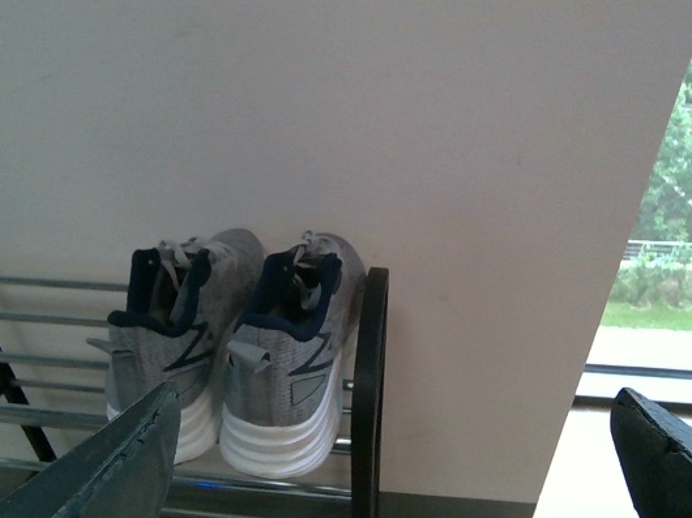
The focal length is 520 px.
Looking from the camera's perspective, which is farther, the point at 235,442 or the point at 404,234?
the point at 404,234

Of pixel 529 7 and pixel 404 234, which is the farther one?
pixel 404 234

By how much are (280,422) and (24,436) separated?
61.8cm

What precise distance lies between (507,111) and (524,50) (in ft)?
0.16

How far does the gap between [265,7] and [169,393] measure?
0.41 meters

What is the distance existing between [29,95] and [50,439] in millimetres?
485

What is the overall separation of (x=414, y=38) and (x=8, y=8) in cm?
34.3

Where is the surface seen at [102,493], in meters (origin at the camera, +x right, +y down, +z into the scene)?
(-0.034, 0.033, 0.072)

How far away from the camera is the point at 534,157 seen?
1.529ft

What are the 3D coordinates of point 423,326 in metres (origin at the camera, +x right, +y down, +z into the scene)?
(0.086, 0.075, 0.569)

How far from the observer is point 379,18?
422 millimetres

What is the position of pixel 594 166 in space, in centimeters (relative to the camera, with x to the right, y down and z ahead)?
(22.4, -8.3, 46.6)

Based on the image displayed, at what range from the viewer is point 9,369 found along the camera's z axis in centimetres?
67.7

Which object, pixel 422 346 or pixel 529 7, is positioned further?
pixel 422 346

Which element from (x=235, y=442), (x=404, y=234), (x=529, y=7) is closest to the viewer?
(x=235, y=442)

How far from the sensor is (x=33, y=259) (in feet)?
1.90

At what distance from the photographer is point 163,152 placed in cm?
49.8

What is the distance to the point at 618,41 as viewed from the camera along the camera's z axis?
41.2 cm

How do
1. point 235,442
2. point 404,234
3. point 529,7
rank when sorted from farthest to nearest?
point 404,234 → point 529,7 → point 235,442

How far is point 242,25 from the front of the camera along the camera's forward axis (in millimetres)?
435

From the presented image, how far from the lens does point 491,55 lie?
1.401 ft

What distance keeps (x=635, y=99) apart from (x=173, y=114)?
40.1 cm

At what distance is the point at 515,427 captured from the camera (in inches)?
25.09
